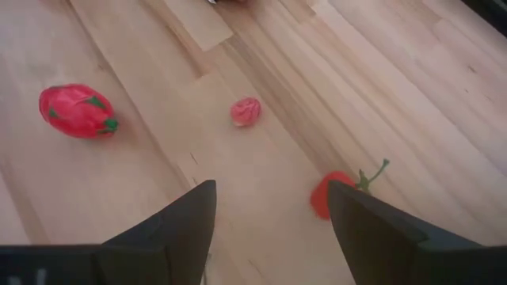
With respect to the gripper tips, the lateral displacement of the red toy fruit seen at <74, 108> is 6.4 inches to the left.
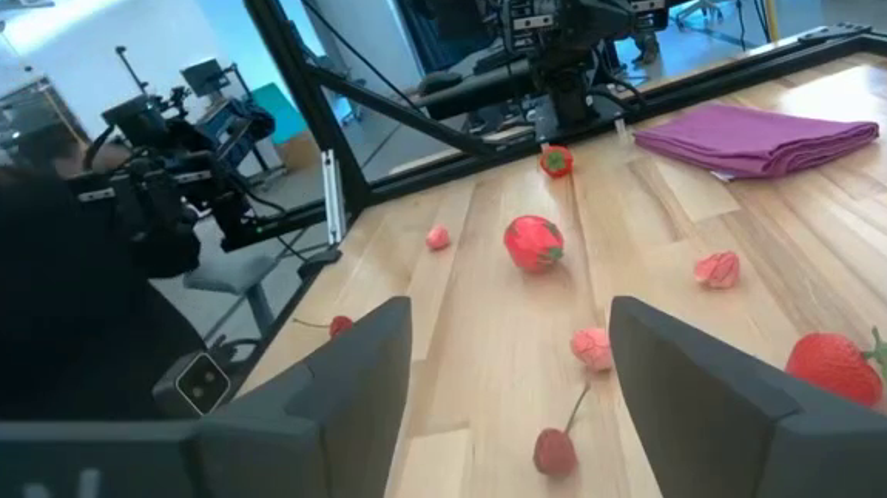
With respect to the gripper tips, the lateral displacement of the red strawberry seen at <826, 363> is 6.2 inches to the right.
